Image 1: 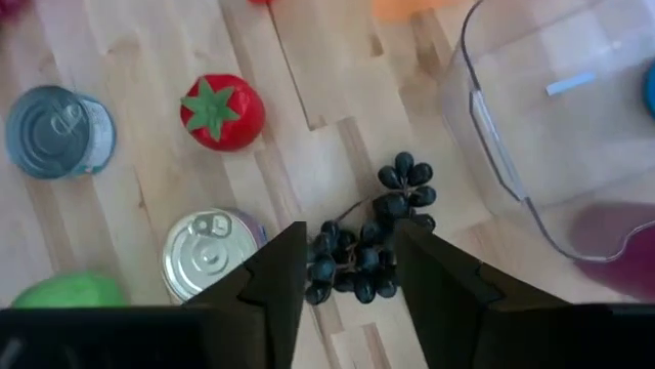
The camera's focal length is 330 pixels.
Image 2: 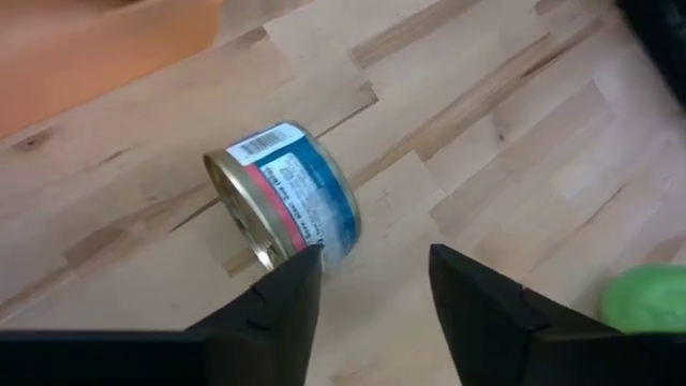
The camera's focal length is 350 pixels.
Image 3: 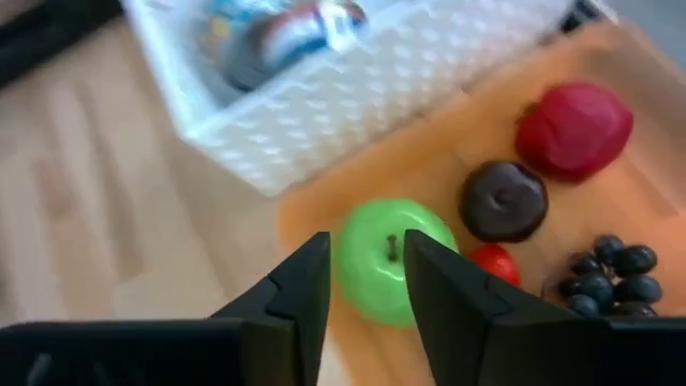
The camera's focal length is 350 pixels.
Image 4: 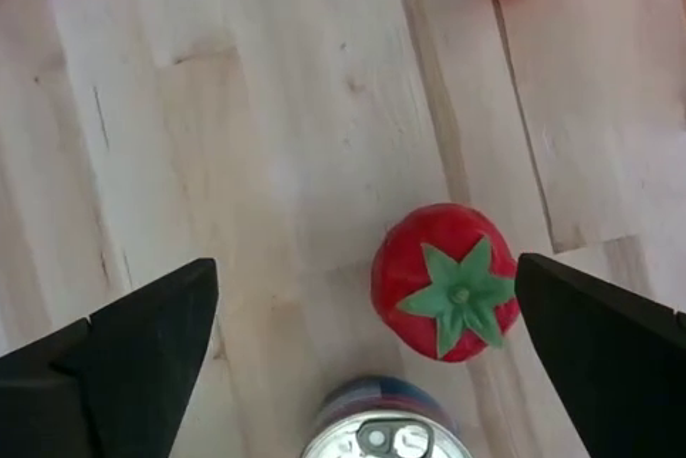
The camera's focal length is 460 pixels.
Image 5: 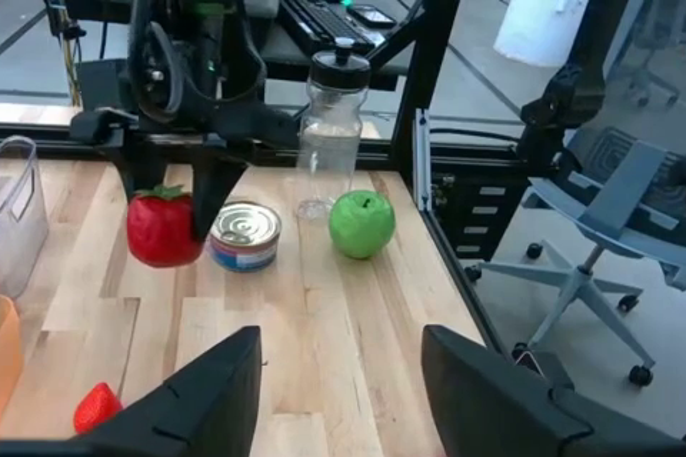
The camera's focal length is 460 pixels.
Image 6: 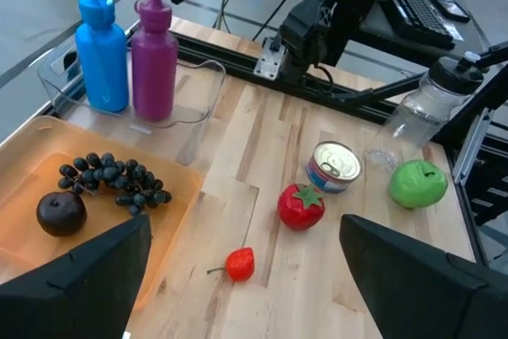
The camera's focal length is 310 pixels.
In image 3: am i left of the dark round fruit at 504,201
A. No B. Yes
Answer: B
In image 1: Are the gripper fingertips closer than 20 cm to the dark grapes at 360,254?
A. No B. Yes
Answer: B
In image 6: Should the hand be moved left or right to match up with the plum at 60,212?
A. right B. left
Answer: B
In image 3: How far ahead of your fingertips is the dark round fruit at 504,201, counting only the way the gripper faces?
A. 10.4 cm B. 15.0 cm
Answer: A
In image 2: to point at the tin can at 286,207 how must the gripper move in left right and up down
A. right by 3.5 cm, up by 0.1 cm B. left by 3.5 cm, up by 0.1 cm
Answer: B
